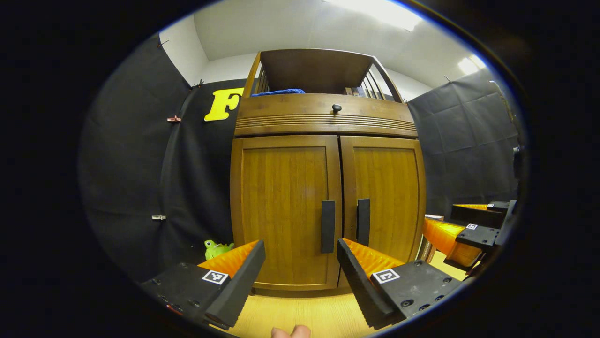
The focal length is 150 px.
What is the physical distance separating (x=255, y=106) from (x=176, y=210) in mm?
861

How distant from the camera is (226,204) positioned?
794 mm

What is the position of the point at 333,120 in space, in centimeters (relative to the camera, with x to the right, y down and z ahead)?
(10.2, -16.7, 40.8)

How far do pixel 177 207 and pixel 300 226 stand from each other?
0.84 metres

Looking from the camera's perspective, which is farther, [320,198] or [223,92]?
[223,92]

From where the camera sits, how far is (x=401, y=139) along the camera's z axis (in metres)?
0.40

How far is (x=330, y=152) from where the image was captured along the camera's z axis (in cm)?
38.7

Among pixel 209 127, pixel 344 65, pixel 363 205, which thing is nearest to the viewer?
pixel 363 205

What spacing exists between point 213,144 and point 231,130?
150mm

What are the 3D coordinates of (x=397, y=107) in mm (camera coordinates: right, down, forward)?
(363, -265, 418)

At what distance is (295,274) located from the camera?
0.34m

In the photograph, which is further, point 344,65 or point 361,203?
point 344,65

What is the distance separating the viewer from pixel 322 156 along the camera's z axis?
0.39 meters

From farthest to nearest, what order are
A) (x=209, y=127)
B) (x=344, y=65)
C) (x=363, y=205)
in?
(x=209, y=127), (x=344, y=65), (x=363, y=205)

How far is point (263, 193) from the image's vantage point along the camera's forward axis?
0.37 m

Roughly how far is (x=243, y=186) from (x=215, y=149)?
61.8 centimetres

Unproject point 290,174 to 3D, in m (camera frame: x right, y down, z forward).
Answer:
(-0.022, 0.012, 0.379)

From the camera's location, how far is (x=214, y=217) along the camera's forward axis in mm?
767

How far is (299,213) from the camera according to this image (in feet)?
1.20

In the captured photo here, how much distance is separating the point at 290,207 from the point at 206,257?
414 mm

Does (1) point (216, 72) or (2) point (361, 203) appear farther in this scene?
(1) point (216, 72)

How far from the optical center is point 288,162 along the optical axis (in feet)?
1.26

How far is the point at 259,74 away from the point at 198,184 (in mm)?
786
